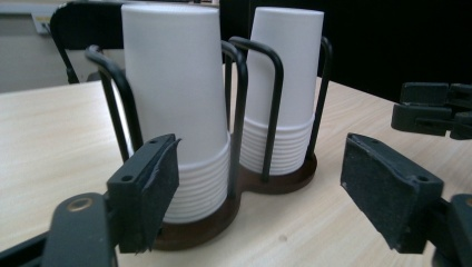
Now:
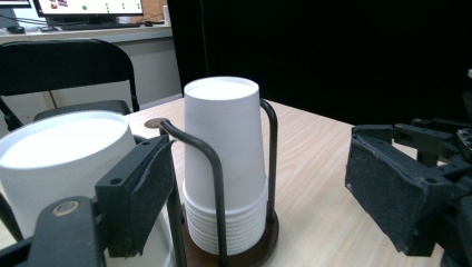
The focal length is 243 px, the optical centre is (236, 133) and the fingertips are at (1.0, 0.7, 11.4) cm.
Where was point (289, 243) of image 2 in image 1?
[325, 179]
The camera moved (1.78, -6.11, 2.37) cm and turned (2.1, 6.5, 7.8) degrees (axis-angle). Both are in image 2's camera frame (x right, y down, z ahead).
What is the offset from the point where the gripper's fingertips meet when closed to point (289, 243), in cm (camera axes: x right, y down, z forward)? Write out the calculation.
Same point in image 1: (325, 179)
Lens distortion: small
Corrected for the turn = (325, 179) rotated by (-2.1, -6.5, -7.8) degrees = (301, 176)
Parallax in y = 176 − 243 = -67 px
Pixels from centre = 176 − 133 = 43 px
Depth = (focal length × move down − pixels from centre × move ahead) ÷ parallax = (243 × (-6.11) − 43 × 2.37) ÷ (-67) = (-1484.73 − 101.91) ÷ (-67) = -1586.64 ÷ (-67) = 23.7 cm
Right of the camera ≈ 5.3 cm
Down from the camera ≈ 10.7 cm
Offset = (right, down, depth) − fingertips = (5.3, 10.7, 23.7) − (1.0, 0.7, 11.4) = (4.3, 10.0, 12.3) cm
Between the fingers? no
